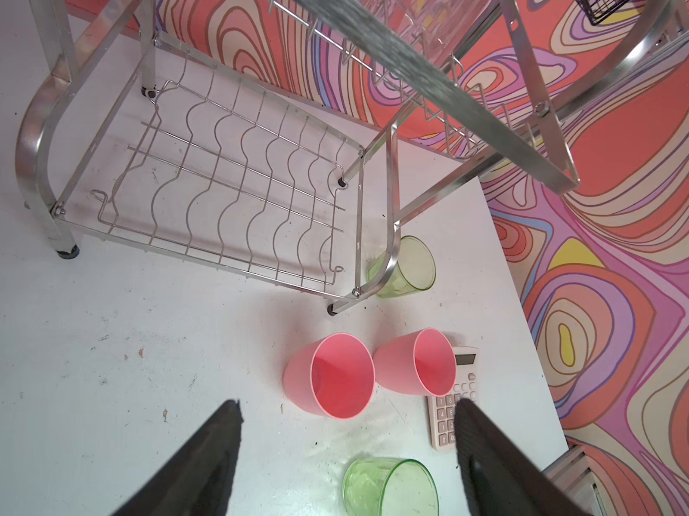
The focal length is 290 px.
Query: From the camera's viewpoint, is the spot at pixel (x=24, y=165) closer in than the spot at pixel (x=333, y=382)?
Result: yep
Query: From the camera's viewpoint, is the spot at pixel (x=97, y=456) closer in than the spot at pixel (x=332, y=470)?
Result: yep
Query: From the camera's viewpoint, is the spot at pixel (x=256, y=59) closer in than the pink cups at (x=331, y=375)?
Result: nope
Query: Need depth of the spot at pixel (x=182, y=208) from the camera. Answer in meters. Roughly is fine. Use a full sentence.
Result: The estimated depth of the spot at pixel (x=182, y=208) from the camera is 0.37 metres.
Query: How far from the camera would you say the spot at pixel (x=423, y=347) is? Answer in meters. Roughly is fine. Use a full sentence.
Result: The image puts the spot at pixel (x=423, y=347) at a depth of 0.42 metres.
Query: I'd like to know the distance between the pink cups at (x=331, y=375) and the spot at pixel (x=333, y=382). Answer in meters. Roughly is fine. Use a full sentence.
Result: Taking depth into account, the pink cups at (x=331, y=375) and the spot at pixel (x=333, y=382) are 0.01 metres apart.
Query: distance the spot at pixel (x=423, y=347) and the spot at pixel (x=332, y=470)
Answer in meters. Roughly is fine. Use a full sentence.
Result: The distance of the spot at pixel (x=423, y=347) from the spot at pixel (x=332, y=470) is about 0.19 metres.
